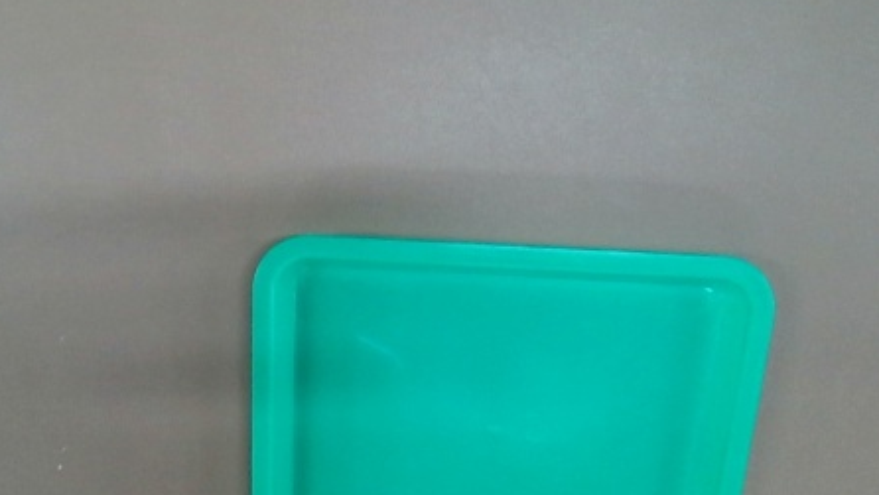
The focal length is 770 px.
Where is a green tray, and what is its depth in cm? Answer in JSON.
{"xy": [501, 430], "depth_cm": 53.6}
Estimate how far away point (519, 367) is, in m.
0.523
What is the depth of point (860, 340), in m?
0.508
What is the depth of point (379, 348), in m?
0.525
